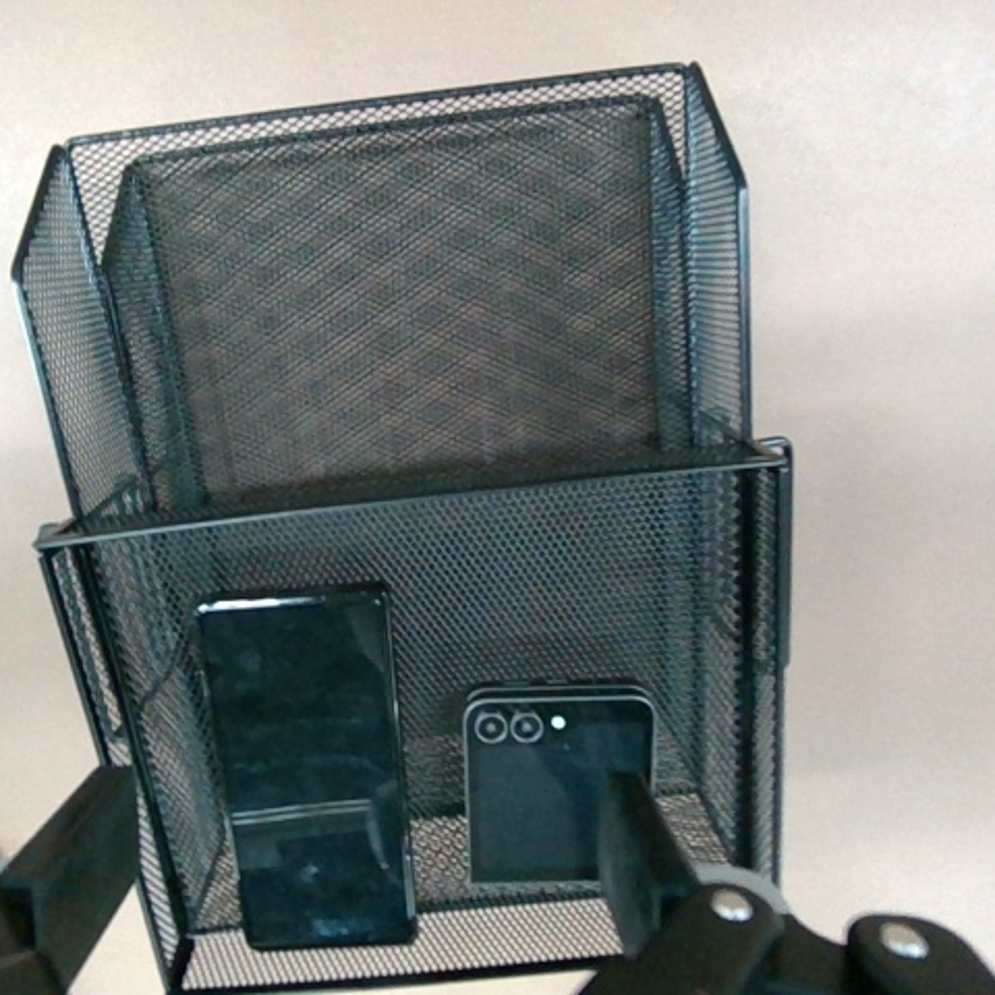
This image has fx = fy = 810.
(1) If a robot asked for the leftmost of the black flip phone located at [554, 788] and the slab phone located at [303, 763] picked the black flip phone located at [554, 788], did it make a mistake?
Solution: Yes
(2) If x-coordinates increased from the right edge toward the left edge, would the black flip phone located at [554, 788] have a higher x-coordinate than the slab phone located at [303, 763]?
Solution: No
